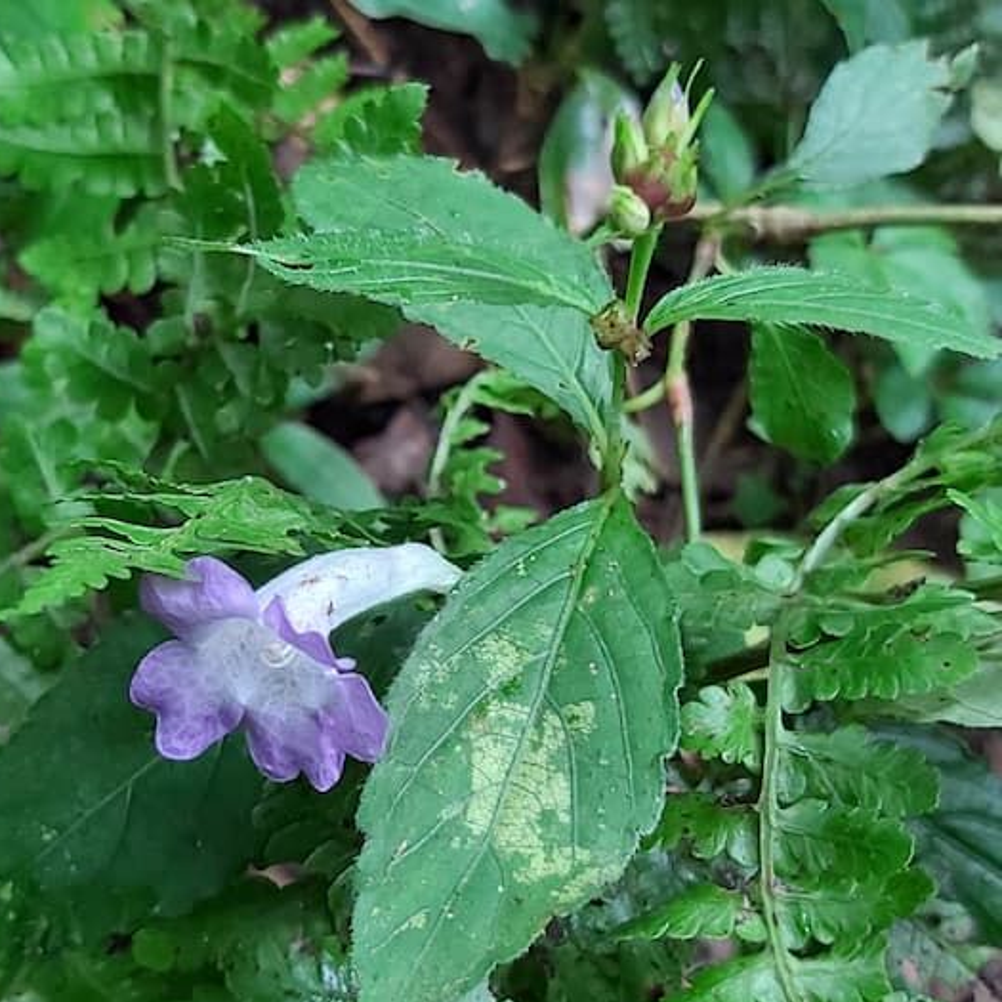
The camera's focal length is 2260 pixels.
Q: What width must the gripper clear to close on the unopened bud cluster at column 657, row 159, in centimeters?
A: 1.0 cm.
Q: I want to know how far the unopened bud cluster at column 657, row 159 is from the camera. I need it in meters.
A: 0.265 m.
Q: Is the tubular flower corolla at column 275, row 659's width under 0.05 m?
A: Yep.
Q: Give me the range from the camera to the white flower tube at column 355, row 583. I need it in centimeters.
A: 25.9 cm.
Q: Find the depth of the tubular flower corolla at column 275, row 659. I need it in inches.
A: 10.2 in.
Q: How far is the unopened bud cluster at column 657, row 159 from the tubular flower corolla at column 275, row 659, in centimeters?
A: 7.3 cm.
